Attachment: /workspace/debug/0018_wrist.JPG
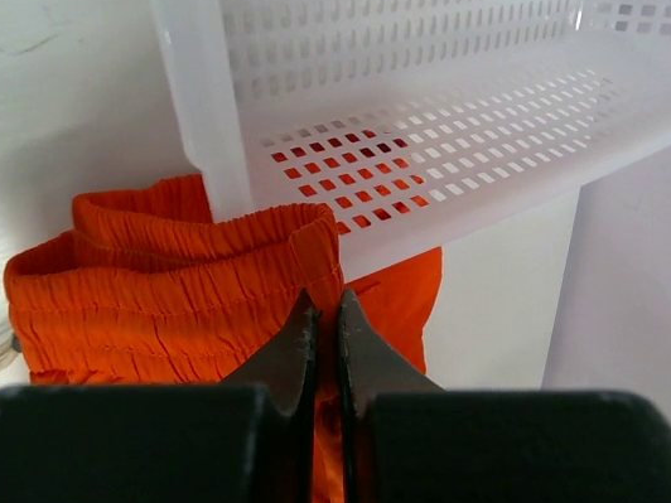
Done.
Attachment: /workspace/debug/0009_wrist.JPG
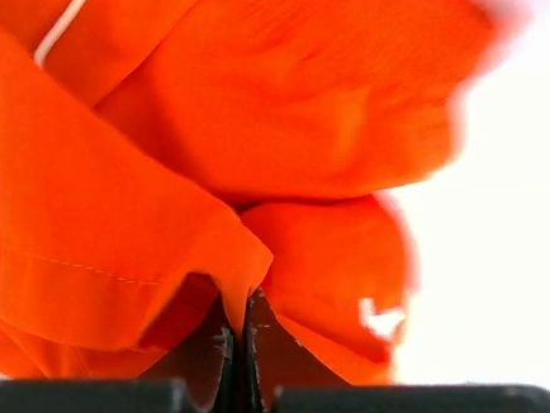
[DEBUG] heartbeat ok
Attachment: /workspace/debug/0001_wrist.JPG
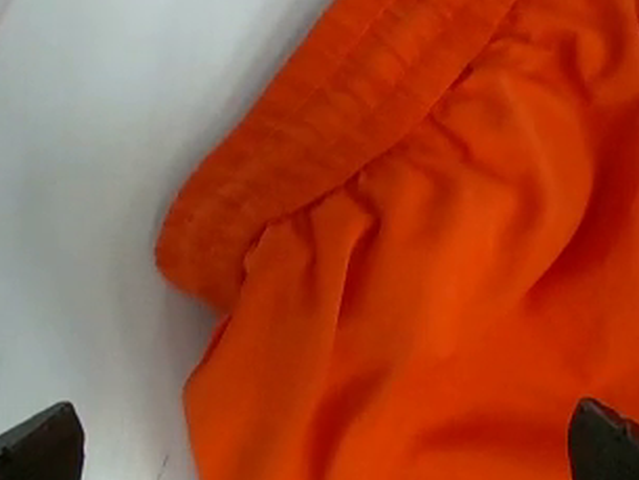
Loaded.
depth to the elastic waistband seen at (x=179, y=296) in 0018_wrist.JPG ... 163mm
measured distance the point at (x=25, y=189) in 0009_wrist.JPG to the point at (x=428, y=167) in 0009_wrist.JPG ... 216mm
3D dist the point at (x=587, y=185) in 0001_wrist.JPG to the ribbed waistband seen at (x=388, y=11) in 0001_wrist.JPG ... 87mm
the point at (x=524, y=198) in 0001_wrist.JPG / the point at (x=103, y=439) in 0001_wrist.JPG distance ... 142mm
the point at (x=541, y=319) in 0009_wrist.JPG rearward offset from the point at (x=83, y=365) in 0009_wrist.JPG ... 197mm
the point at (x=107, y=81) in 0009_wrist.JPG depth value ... 247mm
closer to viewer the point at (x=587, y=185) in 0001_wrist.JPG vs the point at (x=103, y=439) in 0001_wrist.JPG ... the point at (x=103, y=439) in 0001_wrist.JPG
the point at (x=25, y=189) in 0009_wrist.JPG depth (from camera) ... 177mm
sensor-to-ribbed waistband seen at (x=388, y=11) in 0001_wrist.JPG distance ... 257mm
